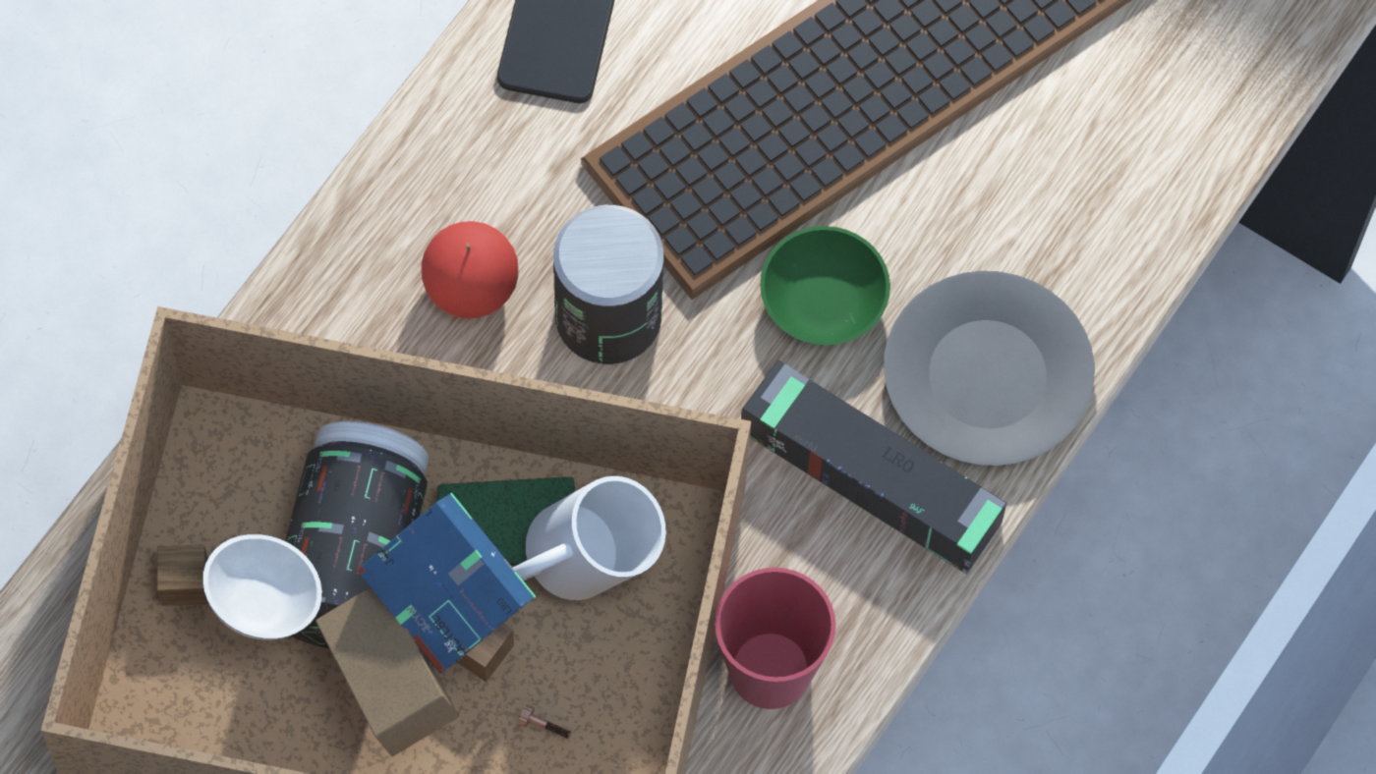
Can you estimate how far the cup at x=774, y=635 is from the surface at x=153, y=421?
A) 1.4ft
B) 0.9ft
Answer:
A
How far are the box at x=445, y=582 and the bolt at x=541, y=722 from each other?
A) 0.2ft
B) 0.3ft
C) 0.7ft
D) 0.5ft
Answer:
D
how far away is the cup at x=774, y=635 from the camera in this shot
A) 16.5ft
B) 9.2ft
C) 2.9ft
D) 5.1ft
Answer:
B
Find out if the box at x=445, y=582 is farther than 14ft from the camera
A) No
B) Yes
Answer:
A
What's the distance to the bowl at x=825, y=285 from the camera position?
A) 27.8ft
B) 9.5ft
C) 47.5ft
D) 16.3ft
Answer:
B
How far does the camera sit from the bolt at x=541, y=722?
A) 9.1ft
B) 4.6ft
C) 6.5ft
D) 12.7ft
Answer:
A
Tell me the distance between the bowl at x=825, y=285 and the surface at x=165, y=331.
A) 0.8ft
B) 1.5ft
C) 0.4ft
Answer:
B
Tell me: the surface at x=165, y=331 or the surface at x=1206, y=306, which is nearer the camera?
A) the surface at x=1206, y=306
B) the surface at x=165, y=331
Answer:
B
